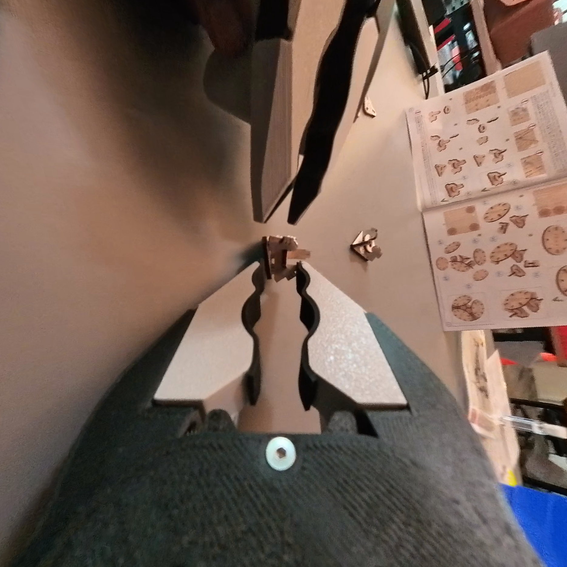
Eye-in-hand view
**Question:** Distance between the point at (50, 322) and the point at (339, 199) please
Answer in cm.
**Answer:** Best guess: 21.9 cm.

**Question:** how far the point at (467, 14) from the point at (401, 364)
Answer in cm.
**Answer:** Roughly 249.2 cm.

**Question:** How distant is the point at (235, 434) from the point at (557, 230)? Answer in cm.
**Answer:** Around 44.3 cm.

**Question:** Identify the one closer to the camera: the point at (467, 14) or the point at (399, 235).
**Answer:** The point at (399, 235) is closer.

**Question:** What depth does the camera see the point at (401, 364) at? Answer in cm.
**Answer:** The point at (401, 364) sits about 7.3 cm away.

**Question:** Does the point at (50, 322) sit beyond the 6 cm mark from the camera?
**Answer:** Yes.

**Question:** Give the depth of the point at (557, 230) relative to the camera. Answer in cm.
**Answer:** About 30.7 cm from the camera.

